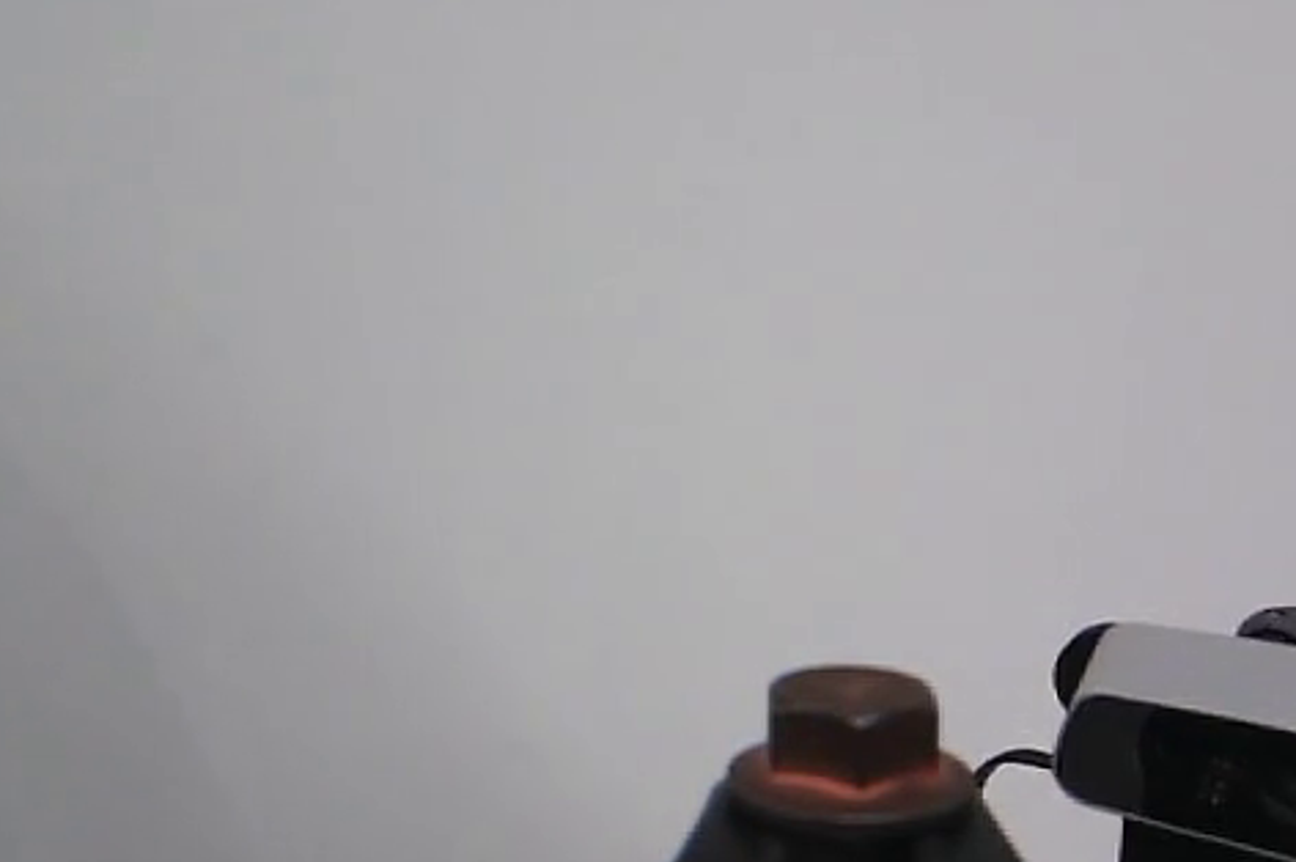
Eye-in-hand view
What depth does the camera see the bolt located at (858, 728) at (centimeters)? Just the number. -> 10.2
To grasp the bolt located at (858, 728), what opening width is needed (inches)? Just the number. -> 0.5
